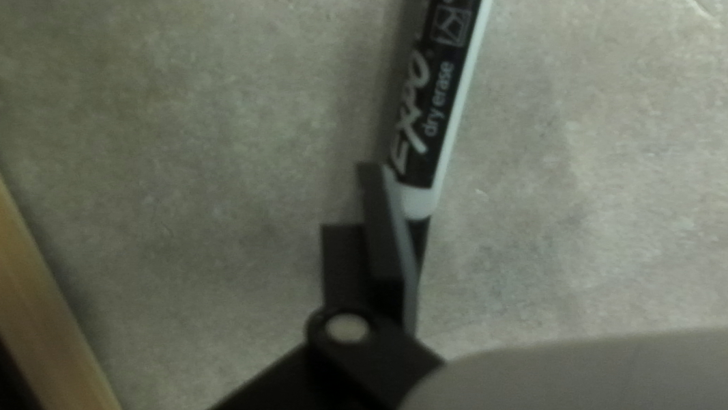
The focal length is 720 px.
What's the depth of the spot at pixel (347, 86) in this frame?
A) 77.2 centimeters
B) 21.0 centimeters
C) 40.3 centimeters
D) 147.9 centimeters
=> B)
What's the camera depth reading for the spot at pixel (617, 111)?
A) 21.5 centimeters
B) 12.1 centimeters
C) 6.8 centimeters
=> A)
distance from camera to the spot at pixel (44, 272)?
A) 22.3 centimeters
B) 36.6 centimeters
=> A)
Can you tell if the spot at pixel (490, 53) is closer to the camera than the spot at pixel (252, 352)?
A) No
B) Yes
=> B)
